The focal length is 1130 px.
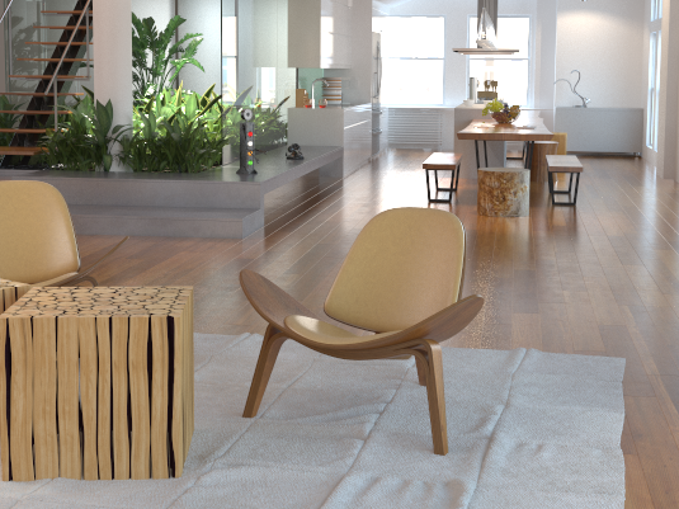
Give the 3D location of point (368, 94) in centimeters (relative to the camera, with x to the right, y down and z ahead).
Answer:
(41, -223, 1559)

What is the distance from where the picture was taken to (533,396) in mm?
4447

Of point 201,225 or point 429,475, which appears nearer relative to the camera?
point 429,475

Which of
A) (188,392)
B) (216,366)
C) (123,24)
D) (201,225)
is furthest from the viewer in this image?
(123,24)

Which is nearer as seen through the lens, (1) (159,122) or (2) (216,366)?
(2) (216,366)

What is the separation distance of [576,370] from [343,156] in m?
8.64

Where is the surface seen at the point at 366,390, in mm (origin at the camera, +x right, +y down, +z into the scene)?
(106, 533, 4467)

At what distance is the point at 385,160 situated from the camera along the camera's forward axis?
1578 cm

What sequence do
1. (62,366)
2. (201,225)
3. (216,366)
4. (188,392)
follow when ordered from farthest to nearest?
(201,225)
(216,366)
(188,392)
(62,366)

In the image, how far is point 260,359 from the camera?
4.12 m

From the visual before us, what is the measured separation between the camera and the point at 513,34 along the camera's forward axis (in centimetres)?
1780

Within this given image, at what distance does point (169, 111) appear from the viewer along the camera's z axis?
10653 mm

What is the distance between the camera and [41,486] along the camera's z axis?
11.4 feet

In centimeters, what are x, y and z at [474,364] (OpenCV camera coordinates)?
(59, 48, 492)

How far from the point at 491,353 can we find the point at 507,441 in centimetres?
127

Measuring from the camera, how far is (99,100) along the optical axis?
9.79 meters

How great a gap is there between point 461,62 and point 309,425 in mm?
14474

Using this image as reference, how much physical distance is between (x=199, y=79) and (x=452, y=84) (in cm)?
530

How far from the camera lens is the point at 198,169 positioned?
10.3 metres

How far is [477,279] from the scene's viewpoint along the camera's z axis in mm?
6899

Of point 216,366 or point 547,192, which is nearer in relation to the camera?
point 216,366

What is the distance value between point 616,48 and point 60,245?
1326 cm

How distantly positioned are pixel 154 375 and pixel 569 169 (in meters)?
7.58
